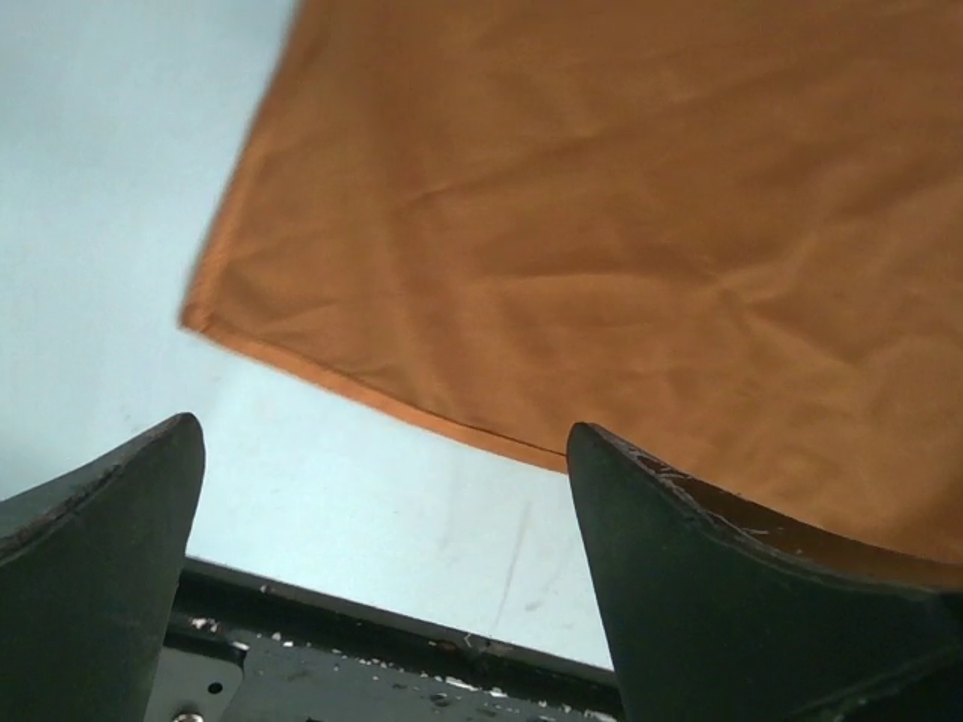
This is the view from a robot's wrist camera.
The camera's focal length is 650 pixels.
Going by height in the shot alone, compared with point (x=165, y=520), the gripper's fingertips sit higher.
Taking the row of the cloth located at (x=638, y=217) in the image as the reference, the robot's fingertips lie below it.
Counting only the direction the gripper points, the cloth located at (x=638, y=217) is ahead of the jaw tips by 5 inches.
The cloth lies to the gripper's right.
